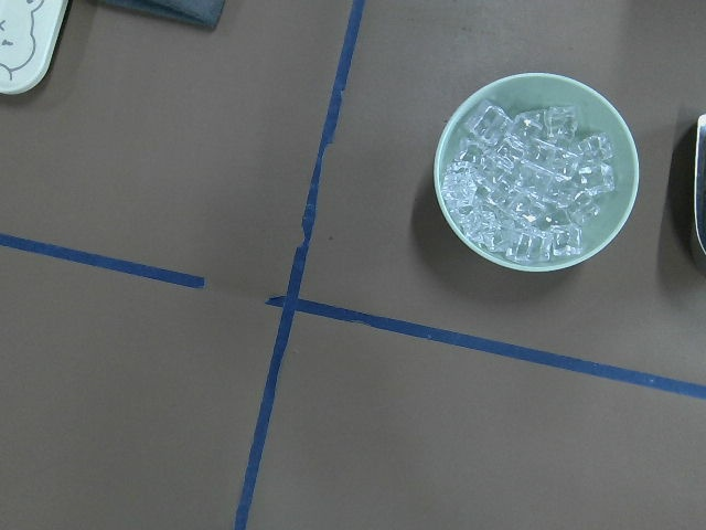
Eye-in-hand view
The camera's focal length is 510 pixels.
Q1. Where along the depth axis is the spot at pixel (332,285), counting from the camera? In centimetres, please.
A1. Roughly 40.6 cm

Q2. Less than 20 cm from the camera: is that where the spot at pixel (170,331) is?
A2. No

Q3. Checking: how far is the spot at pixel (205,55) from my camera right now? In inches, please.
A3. Roughly 16.7 in

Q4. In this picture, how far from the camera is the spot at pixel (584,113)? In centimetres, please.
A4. Roughly 35.9 cm

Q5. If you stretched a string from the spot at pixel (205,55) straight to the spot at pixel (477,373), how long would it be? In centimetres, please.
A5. Roughly 33.9 cm

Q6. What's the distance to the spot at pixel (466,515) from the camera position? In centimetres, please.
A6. Roughly 39.0 cm

